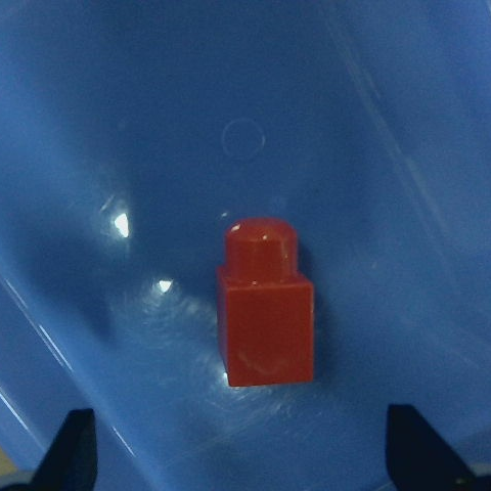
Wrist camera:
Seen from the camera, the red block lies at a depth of six inches.
